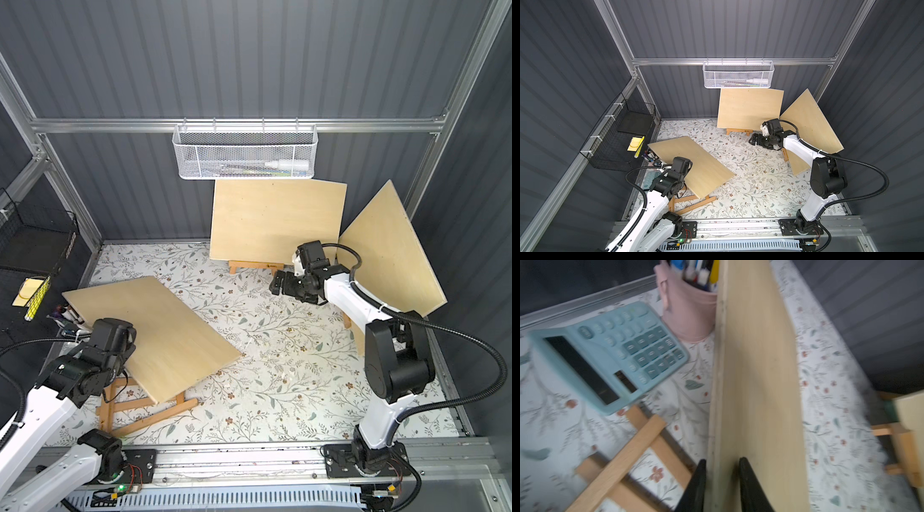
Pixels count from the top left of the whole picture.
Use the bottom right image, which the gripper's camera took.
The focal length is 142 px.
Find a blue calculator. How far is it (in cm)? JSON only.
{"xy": [608, 356], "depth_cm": 19.0}
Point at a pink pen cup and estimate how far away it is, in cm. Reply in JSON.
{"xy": [688, 314], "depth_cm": 19.2}
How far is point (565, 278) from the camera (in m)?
0.217
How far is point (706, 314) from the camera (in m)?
0.199
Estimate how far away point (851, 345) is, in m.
0.468
